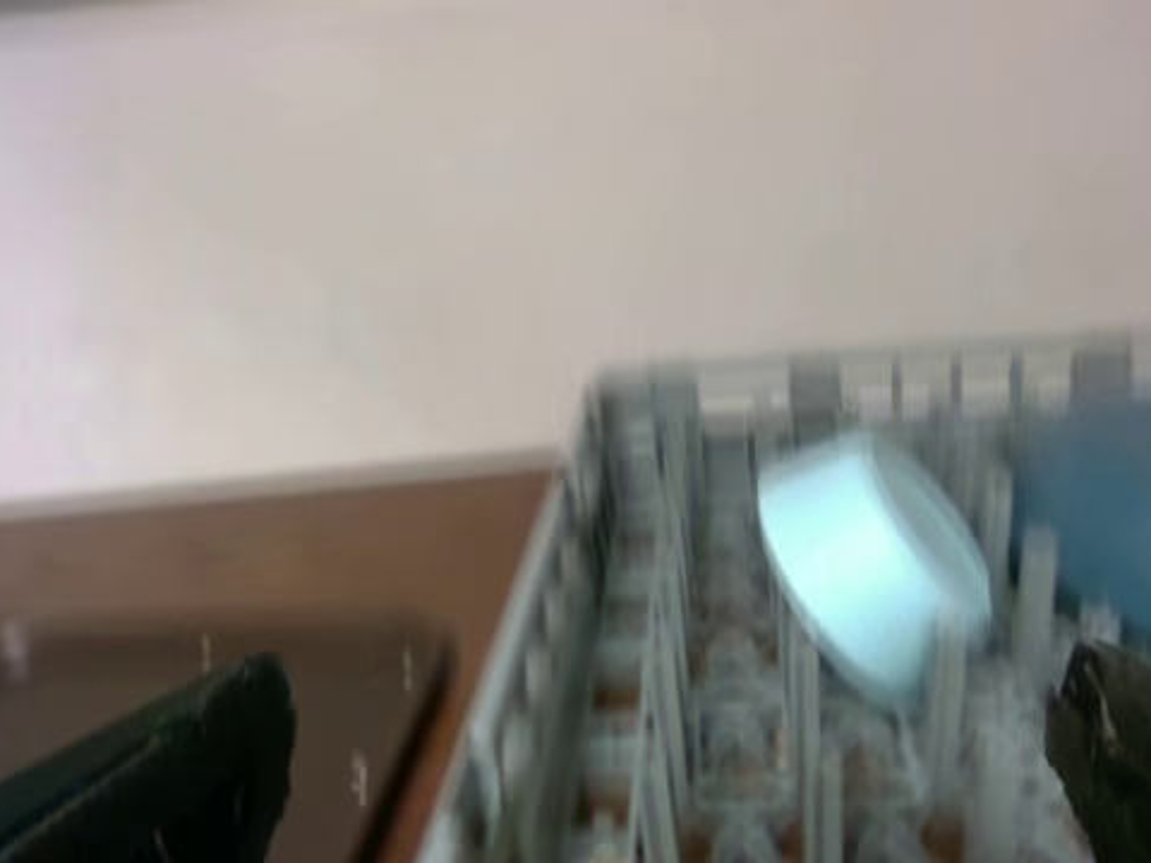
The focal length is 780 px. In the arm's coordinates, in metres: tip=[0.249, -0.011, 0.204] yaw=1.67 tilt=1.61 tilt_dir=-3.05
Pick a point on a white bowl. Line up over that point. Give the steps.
White bowl: pixel (866, 535)
Where the gripper would land: below the image
Gap right in the image ≈ 0.070 m
Gap up in the image ≈ 0.194 m
Image right, in the arm's axes = (cos(yaw), sin(yaw)) = (cos(1.67), sin(1.67)) = (-0.099, 0.995)
Image up, in the arm's axes = (-sin(yaw), cos(yaw)) = (-0.995, -0.099)
Move = gap right × image right + gap up × image up = 0.070 × (-0.099, 0.995) + 0.194 × (-0.995, -0.099) = (-0.200, 0.050) m
Goal = tip + move = (0.249, -0.011) + (-0.200, 0.050) = (0.049, 0.039) m
Length of the move = √((-0.200)² + 0.050²) = 0.206 m
Already lined up (within 0.02 m)? 0.206 ≥ 0.02, so no
